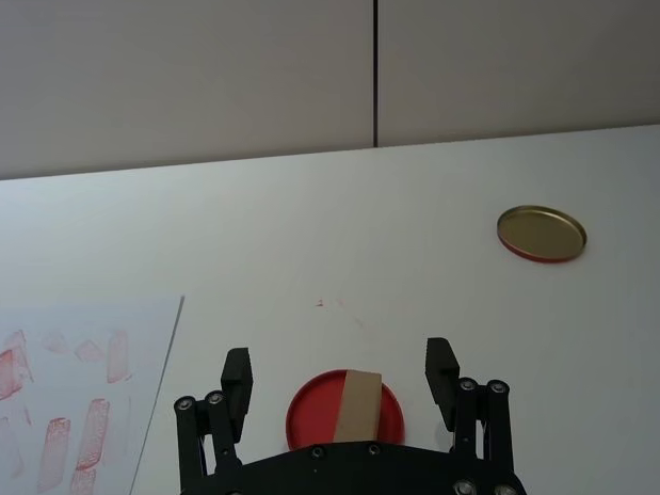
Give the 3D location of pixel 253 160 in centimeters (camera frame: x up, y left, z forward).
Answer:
(9.1, 8.0, 43.8)

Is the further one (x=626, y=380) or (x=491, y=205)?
(x=491, y=205)

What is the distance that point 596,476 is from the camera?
20.9cm

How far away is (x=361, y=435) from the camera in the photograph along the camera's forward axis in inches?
7.28

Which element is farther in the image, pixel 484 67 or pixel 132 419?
pixel 484 67

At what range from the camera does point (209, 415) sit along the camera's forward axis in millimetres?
139

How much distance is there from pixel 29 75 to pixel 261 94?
215mm

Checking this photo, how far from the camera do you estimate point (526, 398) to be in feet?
0.79

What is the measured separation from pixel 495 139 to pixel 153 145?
0.36 m

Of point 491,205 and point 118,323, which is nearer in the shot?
point 118,323

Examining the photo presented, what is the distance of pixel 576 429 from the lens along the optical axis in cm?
22.6

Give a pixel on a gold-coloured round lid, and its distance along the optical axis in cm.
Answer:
[541,233], 33.4 cm

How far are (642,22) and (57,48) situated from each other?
1.750 feet

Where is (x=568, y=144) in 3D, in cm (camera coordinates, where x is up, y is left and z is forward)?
(10.5, -24.3, 42.5)

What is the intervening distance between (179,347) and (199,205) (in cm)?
15.4

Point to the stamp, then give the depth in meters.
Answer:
(359,405), 0.197 meters

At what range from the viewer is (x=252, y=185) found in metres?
0.41

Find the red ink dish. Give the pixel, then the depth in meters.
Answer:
(308,417), 0.237 meters

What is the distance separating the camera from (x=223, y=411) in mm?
140

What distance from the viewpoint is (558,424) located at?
0.23 metres
